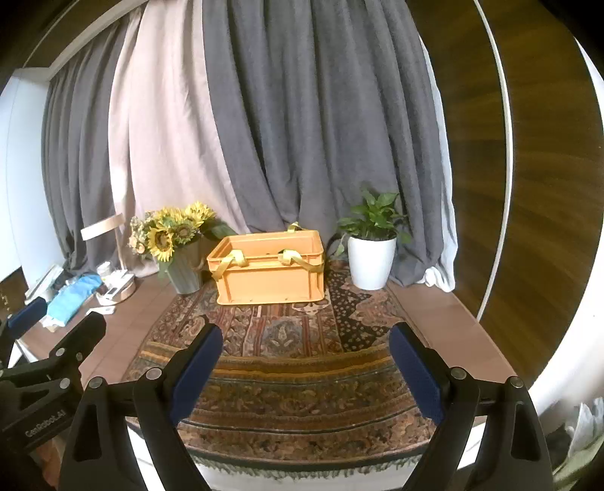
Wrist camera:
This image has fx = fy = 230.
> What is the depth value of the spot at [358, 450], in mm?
~243 mm
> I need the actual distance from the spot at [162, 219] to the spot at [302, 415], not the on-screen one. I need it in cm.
~56.9 cm
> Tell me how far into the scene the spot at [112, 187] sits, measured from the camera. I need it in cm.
~63.7 cm
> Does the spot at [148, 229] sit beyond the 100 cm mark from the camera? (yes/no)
no
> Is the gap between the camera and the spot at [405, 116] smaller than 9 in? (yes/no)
no
